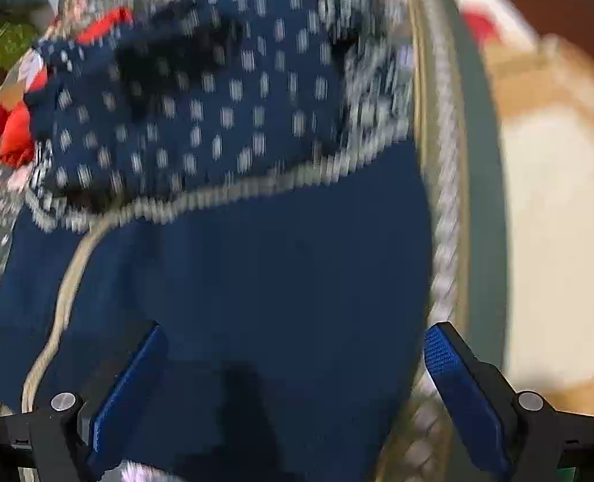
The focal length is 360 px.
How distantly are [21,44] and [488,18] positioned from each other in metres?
1.89

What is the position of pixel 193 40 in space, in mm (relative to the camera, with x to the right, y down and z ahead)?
(-87, -169, 258)

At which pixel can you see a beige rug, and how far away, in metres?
(577,245), 0.171 metres

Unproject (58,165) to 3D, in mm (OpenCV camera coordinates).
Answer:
(-229, -72, 283)

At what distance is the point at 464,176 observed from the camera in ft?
0.68

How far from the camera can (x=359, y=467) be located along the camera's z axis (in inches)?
5.14

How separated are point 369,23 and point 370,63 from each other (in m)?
0.06

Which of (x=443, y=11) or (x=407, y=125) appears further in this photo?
(x=443, y=11)

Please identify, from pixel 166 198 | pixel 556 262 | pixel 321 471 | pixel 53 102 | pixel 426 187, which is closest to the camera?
pixel 321 471

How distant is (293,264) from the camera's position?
7.84 inches

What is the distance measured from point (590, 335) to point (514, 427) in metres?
0.15

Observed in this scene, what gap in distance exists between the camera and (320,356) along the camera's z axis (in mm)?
165

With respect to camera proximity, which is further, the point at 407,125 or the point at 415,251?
the point at 407,125

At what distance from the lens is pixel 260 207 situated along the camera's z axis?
0.742 feet

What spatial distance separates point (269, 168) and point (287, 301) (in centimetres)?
10.2

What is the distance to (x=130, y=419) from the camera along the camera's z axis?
75mm

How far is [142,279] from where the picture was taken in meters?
0.21

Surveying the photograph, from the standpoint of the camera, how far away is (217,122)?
264mm
